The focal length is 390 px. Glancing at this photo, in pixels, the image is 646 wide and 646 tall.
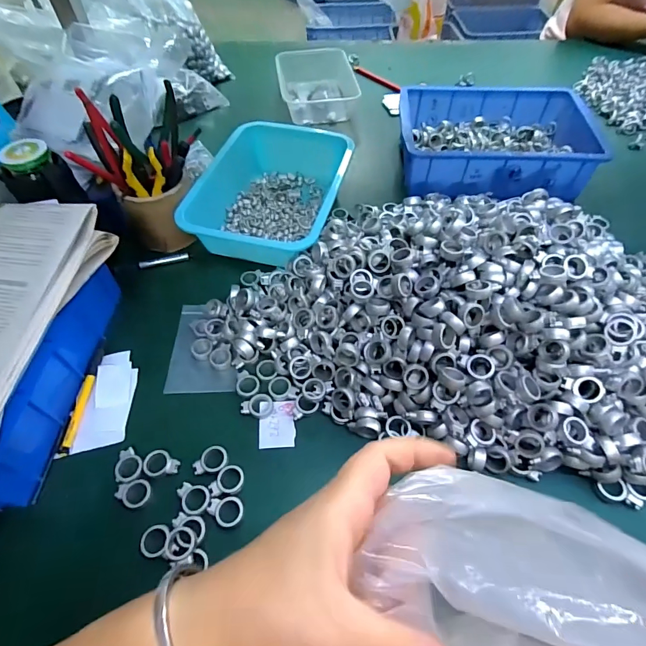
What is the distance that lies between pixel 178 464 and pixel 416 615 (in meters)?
0.296

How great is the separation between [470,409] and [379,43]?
96.1cm

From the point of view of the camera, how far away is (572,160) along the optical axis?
0.579 meters

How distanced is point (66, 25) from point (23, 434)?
0.578 m

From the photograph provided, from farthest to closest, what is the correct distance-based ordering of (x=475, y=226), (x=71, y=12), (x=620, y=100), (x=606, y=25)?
1. (x=606, y=25)
2. (x=620, y=100)
3. (x=71, y=12)
4. (x=475, y=226)

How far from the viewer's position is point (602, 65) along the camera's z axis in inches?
33.04

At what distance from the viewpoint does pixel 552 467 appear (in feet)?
1.252

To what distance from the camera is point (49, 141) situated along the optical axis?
1.688 feet

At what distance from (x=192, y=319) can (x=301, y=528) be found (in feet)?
1.232

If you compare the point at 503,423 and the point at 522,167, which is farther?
the point at 522,167

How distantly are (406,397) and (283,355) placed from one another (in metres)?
0.145

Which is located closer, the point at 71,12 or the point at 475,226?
the point at 475,226

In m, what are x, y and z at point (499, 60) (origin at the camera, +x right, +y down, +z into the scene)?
(0.480, -0.713, 1.072)

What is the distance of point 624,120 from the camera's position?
2.435 ft

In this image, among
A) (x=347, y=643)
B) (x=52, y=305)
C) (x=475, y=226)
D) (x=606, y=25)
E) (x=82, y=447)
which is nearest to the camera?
(x=347, y=643)

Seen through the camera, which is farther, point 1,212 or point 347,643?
point 1,212

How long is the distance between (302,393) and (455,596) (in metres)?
0.280

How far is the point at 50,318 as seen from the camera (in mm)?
373

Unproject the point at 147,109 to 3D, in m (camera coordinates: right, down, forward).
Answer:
(-0.264, -0.321, 0.593)

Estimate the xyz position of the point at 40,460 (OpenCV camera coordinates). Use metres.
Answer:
(-0.280, 0.136, 0.391)

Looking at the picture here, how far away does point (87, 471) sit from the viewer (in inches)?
15.92

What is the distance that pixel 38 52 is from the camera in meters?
0.624

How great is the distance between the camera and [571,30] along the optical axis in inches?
38.65
